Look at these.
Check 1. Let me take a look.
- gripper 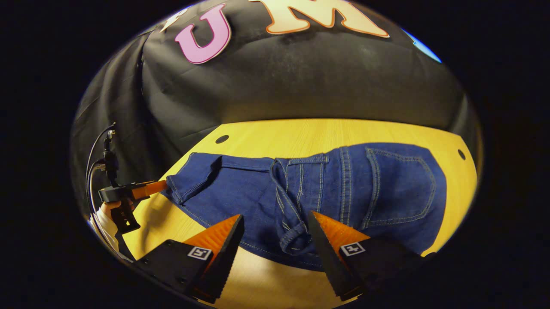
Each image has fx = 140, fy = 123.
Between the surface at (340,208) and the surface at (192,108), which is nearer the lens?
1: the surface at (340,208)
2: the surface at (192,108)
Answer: 1
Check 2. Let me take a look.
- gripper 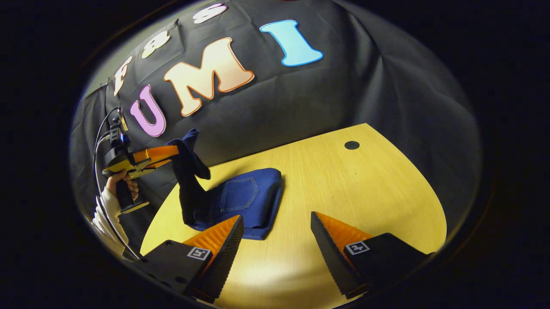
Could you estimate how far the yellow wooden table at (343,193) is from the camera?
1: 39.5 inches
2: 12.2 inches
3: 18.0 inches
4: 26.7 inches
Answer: 2
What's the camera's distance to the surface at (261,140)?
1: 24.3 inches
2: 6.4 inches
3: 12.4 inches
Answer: 1
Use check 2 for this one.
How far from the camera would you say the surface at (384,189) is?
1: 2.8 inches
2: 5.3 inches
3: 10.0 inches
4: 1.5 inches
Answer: 3
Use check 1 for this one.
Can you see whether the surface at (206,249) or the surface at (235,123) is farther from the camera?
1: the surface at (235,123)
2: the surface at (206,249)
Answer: 1
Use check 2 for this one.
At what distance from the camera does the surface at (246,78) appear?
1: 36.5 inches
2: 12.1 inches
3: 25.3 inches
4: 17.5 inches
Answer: 4
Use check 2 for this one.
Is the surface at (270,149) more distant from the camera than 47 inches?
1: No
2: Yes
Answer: 1
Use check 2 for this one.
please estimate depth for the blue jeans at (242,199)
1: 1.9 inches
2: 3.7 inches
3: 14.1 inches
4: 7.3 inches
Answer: 3
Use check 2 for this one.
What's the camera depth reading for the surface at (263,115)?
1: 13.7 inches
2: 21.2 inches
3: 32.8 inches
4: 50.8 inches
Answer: 2
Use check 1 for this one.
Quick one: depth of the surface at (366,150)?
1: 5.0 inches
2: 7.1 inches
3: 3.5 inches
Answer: 2
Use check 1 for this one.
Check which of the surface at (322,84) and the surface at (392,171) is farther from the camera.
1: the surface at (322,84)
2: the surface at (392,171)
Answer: 1
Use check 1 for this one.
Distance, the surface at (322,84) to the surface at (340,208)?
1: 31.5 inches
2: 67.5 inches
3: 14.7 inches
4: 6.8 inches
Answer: 3
